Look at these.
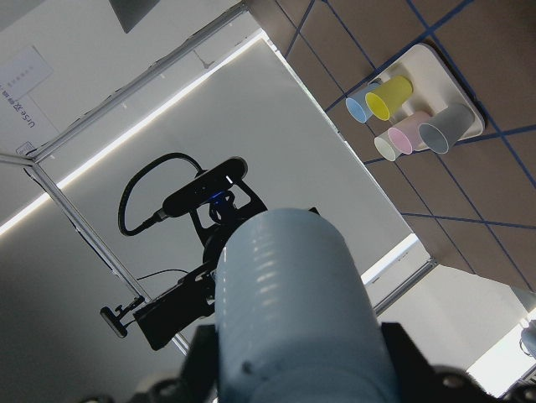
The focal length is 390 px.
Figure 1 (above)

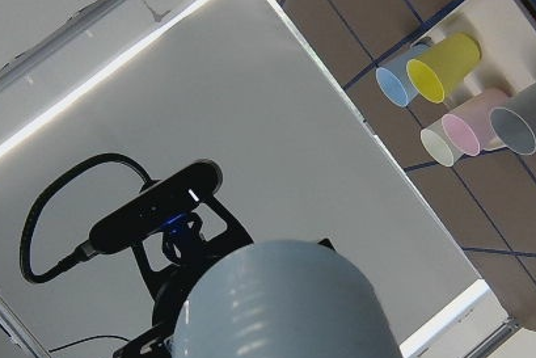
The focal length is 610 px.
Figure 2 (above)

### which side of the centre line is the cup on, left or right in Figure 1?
right

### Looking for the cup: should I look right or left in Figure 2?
right

